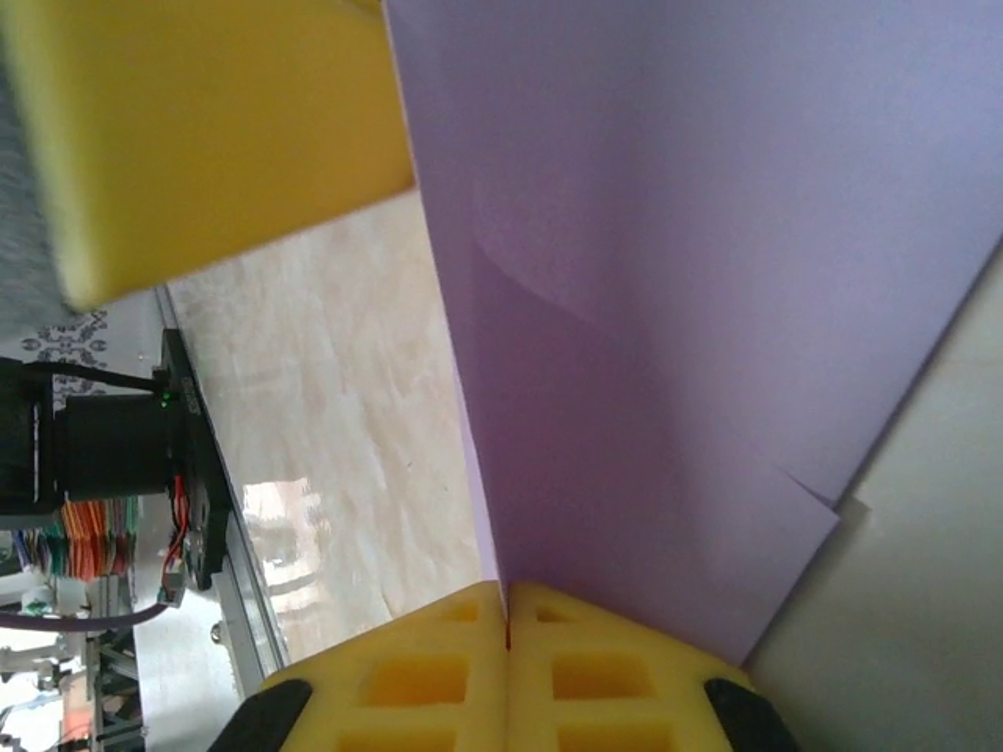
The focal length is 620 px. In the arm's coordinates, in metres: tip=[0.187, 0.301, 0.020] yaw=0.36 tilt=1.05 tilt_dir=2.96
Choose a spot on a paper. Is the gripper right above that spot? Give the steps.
Paper: at (706, 315)
Spot straight below the gripper: (560, 601)
Offset right in the image ~ 0.030 m
Offset up in the image ~ 0.043 m
Image right, in the arm's axes = (cos(yaw), sin(yaw)) = (cos(0.36), sin(0.36)) = (0.936, 0.352)
Image up, in the arm's axes = (-sin(yaw), cos(yaw)) = (-0.352, 0.936)
Move = offset right * image right + offset up * image up = 0.030 * (0.936, 0.352) + 0.043 * (-0.352, 0.936) = (0.013, 0.051) m
New position = tip + move = (0.187, 0.301) + (0.013, 0.051) = (0.200, 0.352) m
Distance to move = sqrt(0.013**2 + 0.051**2) = 0.053 m
Lined up (within 0.02 m)? 0.053 >= 0.02, so no
